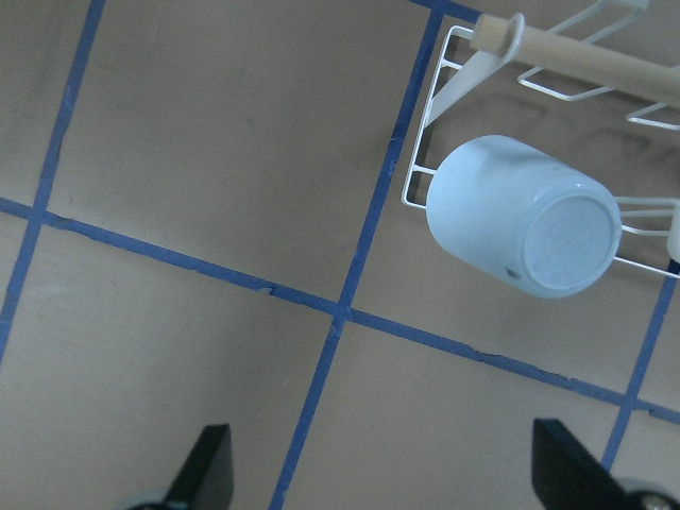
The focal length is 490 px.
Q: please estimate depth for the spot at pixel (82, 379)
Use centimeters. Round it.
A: 38 cm
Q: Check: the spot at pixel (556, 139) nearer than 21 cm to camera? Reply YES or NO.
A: NO
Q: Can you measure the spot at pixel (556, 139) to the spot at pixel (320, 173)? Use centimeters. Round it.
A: 18 cm
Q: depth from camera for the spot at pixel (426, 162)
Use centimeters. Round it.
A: 37 cm
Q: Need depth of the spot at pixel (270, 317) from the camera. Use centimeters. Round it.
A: 38 cm
